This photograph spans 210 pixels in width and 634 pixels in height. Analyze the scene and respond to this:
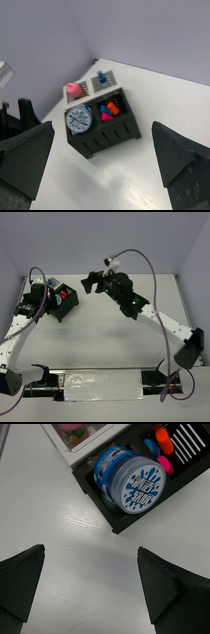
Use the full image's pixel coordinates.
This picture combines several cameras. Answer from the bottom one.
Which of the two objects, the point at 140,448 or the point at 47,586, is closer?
the point at 140,448

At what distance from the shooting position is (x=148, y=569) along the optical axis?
11.7cm

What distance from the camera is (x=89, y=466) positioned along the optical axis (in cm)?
23.3

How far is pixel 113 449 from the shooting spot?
212 mm

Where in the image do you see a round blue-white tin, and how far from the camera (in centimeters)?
(134, 485), 18.8 centimeters

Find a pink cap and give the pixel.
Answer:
(165, 464)

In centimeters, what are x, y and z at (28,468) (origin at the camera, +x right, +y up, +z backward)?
(-16.5, 13.1, -36.3)

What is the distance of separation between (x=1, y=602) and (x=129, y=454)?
7.23 inches

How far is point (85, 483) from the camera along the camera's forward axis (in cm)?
23.3

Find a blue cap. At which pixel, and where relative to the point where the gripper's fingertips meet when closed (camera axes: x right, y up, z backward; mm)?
[150, 446], offset (78, 136, -99)

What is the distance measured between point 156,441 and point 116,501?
13.3 centimetres

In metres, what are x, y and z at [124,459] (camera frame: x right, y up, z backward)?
(0.021, 0.076, -0.191)

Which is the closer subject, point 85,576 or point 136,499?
point 136,499

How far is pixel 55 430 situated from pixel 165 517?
257 millimetres

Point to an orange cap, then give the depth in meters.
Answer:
(163, 439), 0.246 meters

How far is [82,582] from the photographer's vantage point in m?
0.36

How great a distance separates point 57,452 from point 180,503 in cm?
28.0

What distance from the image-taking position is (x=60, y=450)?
0.761 feet

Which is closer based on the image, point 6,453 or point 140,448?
point 140,448

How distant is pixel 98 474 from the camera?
21.8 centimetres

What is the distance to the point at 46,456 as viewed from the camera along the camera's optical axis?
363 mm
